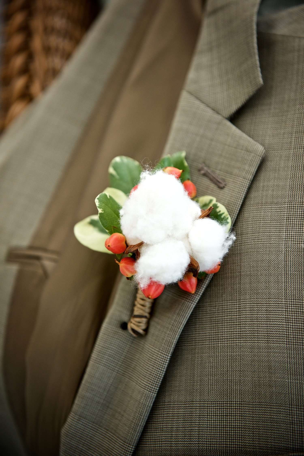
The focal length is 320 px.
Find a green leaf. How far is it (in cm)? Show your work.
Pixel: (108, 212)
Opposite edges: (102, 193), (114, 232)
Size in pixels = sqrt((114 - 102)^2 + (232 - 193)^2) = 41 px
Real size ≈ 3.0 cm
Depth = focal length * real size / size in pixels = 320 * 3.0 / 41 = 23.4 cm
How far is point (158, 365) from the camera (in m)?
0.264
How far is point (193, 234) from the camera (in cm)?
20.7
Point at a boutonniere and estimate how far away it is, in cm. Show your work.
Pixel: (157, 229)
Opposite edges: (127, 157), (189, 292)
Size in pixels = sqrt((189 - 127)^2 + (292 - 157)^2) = 149 px
Real size ≈ 10.1 cm
Depth = focal length * real size / size in pixels = 320 * 10.1 / 149 = 21.7 cm
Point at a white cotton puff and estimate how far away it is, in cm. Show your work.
Pixel: (157, 210)
Opposite edges: (122, 230), (186, 194)
Size in pixels = sqrt((186 - 122)^2 + (230 - 194)^2) = 73 px
Real size ≈ 4.8 cm
Depth = focal length * real size / size in pixels = 320 * 4.8 / 73 = 21.0 cm
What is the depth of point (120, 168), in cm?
26.0
